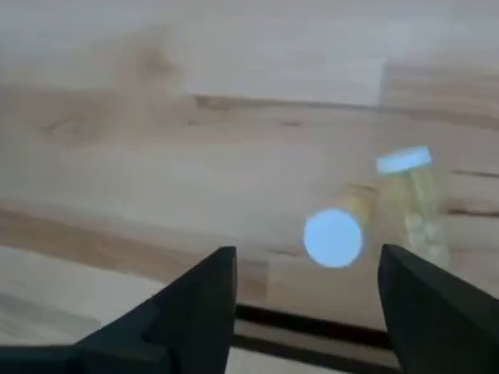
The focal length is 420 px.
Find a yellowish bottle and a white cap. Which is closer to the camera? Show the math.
Yellowish bottle: at (413, 229), depth: about 23.1 cm
White cap: at (334, 241), depth: about 18.6 cm
Comparison: 18.6 < 23.1
Closer: white cap
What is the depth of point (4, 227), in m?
0.34
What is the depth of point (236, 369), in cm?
23.5
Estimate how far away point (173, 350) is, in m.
0.06
